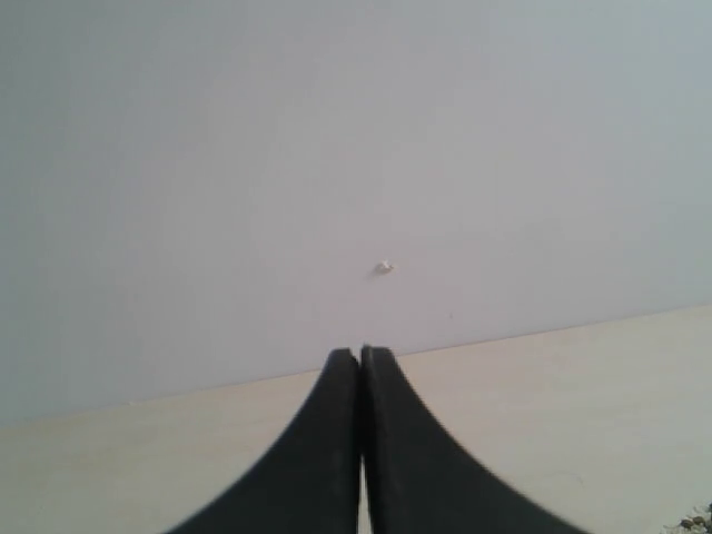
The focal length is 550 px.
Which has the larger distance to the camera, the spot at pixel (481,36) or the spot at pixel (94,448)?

the spot at pixel (481,36)

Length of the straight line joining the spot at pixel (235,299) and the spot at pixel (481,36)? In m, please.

0.45 metres

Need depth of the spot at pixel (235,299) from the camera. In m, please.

0.69 metres

